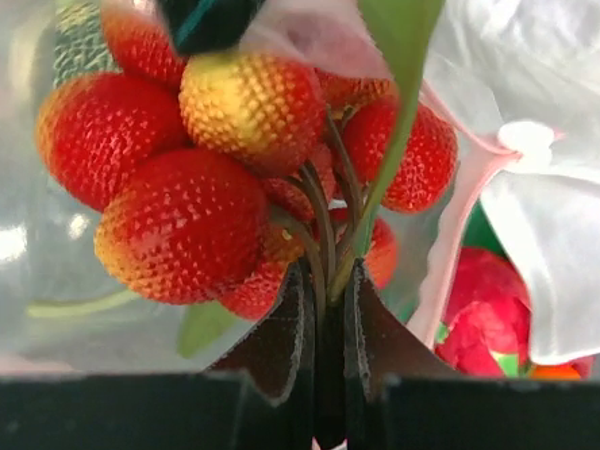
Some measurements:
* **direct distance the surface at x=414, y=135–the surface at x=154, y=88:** 0.07 meters
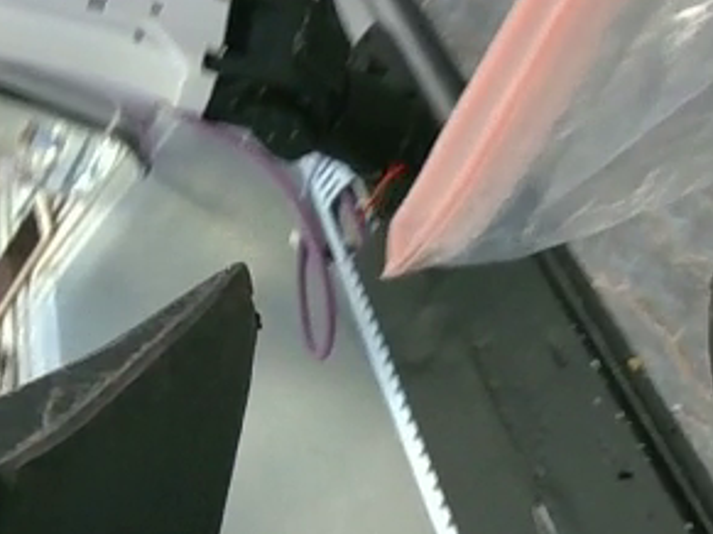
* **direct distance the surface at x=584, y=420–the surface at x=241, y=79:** 0.25 meters
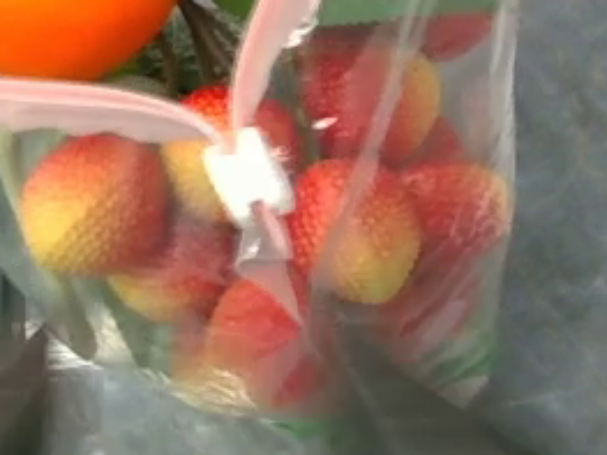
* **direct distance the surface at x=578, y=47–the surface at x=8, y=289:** 0.33 meters
